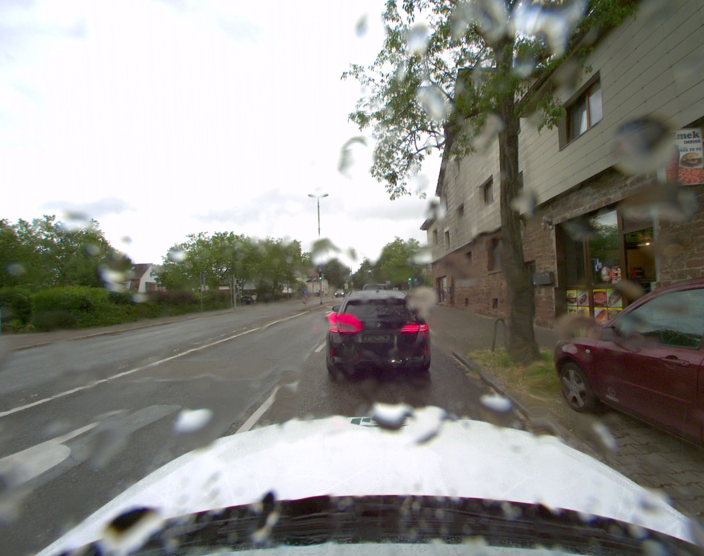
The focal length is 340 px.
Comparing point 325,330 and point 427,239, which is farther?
point 427,239

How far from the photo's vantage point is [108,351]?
9848mm

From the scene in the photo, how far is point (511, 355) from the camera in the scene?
5.59 m

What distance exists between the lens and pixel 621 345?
2.96 meters

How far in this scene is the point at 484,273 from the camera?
15239 millimetres

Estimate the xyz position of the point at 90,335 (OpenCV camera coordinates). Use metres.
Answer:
(-11.00, 2.41, 15.24)

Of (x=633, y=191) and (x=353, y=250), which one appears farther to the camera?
(x=353, y=250)

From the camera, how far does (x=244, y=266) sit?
192 ft

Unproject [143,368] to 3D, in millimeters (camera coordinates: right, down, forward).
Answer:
(-4148, 1811, 7122)

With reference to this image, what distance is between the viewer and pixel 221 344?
32.7 ft

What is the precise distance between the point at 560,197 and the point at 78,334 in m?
19.3

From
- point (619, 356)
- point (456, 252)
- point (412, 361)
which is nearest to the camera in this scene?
point (619, 356)

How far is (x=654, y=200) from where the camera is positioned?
6.07 meters

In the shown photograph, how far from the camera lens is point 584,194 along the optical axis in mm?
8117

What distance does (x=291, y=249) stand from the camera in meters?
60.0

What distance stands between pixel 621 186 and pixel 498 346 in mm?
4184

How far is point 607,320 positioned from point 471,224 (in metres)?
13.7

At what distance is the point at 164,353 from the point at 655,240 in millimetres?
10969

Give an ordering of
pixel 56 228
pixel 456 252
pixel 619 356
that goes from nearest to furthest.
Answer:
1. pixel 619 356
2. pixel 456 252
3. pixel 56 228

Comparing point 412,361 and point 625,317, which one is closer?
point 625,317

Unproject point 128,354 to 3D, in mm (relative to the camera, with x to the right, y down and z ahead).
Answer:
(-5627, 1936, 9026)

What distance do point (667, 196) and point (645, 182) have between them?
63cm

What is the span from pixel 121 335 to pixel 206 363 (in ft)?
32.9
